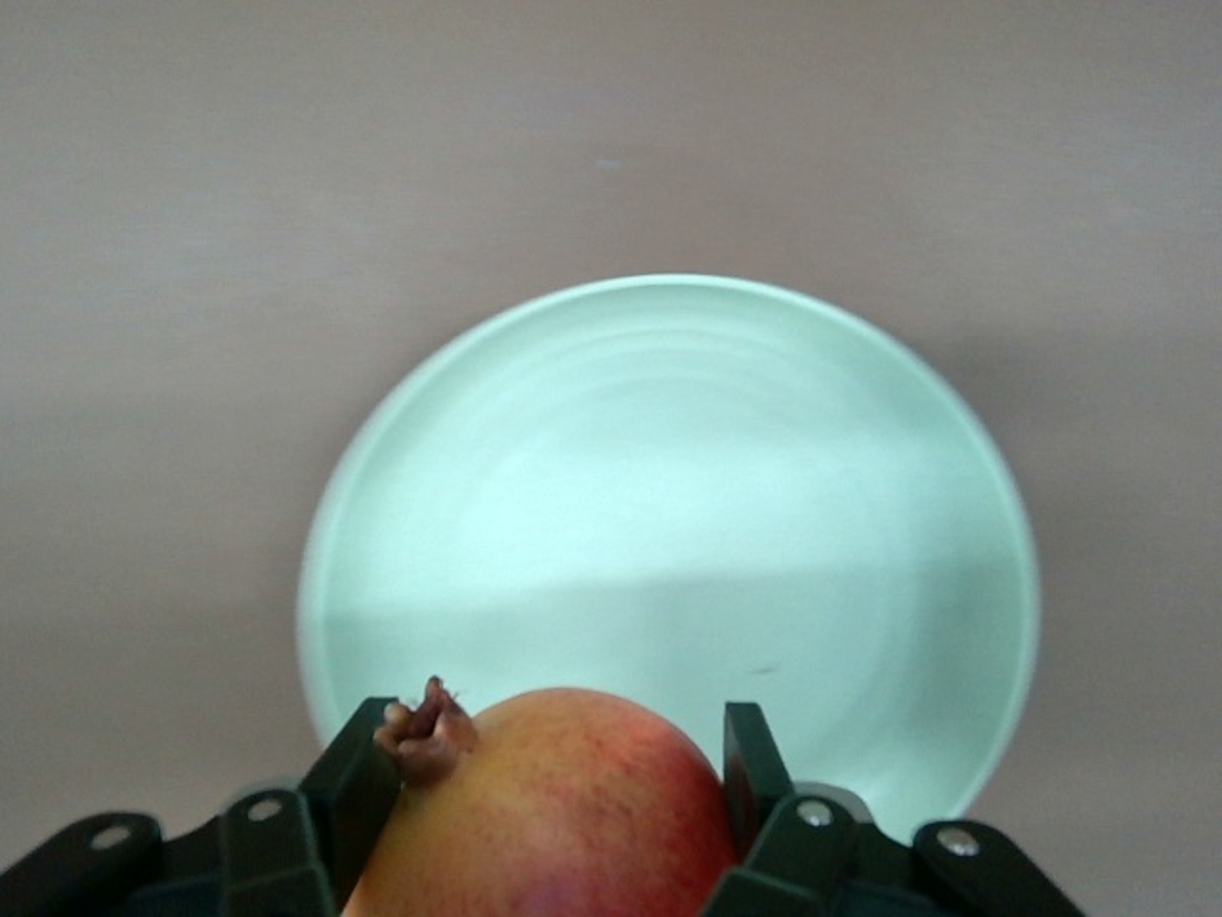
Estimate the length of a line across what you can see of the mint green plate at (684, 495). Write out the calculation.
Physical span ≈ 21.9 cm
Edge pixels: (335, 474), (1035, 596)
Apparent span = √((1035 - 335)² + (596 - 474)²) = 711 px
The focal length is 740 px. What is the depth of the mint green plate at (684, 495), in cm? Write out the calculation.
Distance = focal length × physical span / apparent span = 740 × 21.9 / 711 = 22.8 cm
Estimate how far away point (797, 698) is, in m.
0.258
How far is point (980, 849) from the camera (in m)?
0.100
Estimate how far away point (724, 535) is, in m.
0.249
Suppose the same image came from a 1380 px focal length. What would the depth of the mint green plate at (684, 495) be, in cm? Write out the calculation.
Distance = focal length × physical span / apparent span = 1380 × 21.9 / 711 = 42.5 cm
